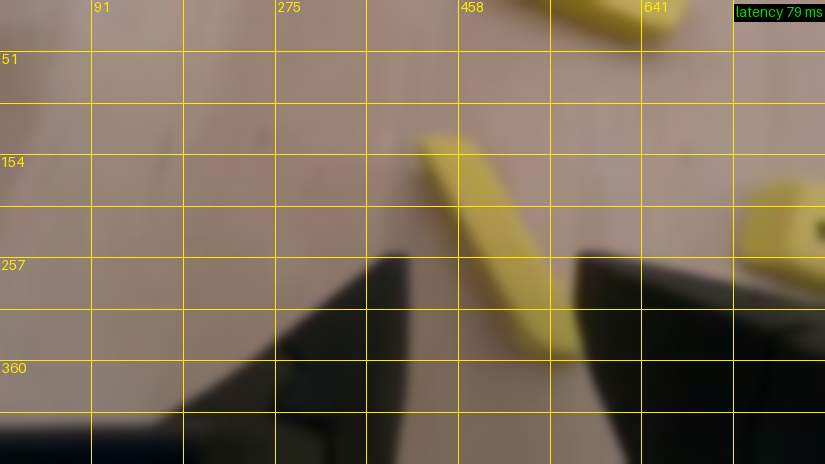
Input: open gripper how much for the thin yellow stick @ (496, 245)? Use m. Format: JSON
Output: {"result_m": 0.014}
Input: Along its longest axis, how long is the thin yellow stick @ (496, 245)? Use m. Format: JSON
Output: {"result_m": 0.056}
